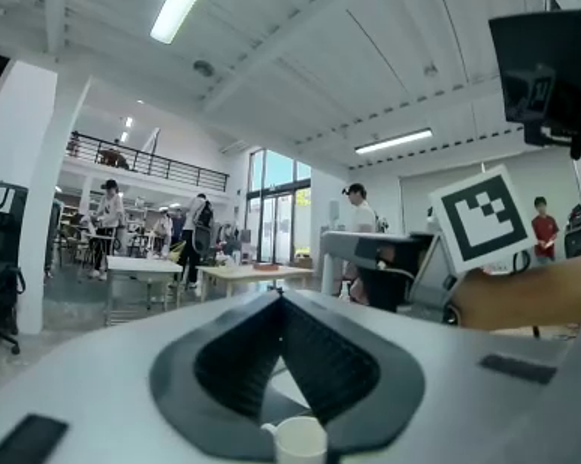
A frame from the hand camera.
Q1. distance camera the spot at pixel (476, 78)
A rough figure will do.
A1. It's about 165 centimeters away.

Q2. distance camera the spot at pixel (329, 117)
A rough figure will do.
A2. It's about 280 centimeters away.

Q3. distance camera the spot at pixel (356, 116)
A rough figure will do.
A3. It's about 270 centimeters away.

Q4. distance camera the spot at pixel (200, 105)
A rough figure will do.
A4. It's about 240 centimeters away.

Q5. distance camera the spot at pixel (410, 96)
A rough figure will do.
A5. It's about 216 centimeters away.

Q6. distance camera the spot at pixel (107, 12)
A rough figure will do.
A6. It's about 100 centimeters away.

